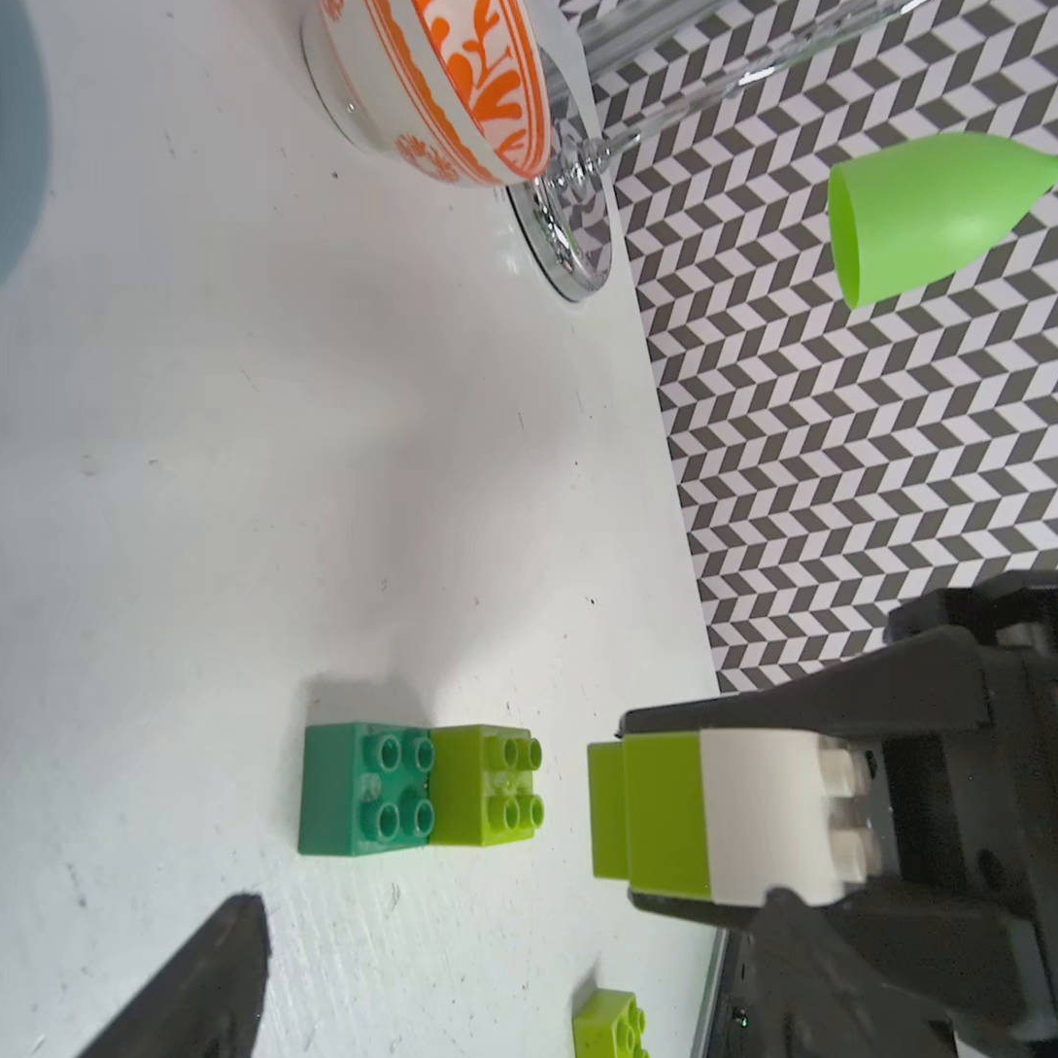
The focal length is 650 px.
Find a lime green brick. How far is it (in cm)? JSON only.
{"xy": [491, 811], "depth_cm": 19.2}
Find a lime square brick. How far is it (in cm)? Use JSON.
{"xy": [607, 1030], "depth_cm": 28.0}
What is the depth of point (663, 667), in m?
0.492
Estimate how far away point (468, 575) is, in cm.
27.6
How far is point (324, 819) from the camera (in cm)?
17.3
